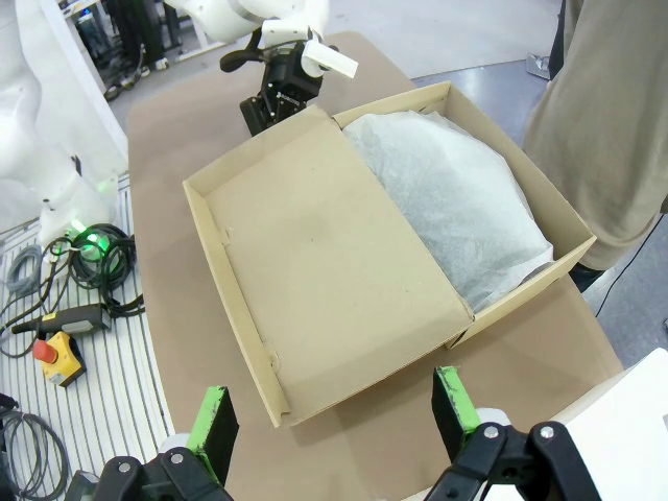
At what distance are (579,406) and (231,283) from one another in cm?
42.6

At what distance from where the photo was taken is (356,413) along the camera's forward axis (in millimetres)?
426

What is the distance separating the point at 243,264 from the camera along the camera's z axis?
1.524 ft

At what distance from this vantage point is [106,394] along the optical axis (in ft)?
1.900

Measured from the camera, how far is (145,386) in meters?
0.585

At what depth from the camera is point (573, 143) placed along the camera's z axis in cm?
49.5

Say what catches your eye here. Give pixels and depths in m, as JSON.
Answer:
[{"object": "lid", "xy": [325, 271], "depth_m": 0.424}, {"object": "tissue paper", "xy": [449, 199], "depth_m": 0.432}]

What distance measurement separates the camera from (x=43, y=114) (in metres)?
1.319

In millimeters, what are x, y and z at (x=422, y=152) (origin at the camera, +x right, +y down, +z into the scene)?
(111, -134, 457)

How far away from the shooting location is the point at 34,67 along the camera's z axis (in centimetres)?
112.3

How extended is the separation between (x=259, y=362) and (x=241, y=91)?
1.999 feet

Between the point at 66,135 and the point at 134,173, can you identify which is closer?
the point at 134,173

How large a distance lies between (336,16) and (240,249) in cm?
293.2

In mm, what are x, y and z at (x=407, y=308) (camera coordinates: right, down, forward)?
(74, 51, 378)

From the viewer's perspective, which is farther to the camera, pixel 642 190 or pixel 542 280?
pixel 642 190

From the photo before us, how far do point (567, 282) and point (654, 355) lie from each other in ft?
0.683

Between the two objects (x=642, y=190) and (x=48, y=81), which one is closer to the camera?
(x=642, y=190)

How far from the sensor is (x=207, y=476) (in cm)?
8.2
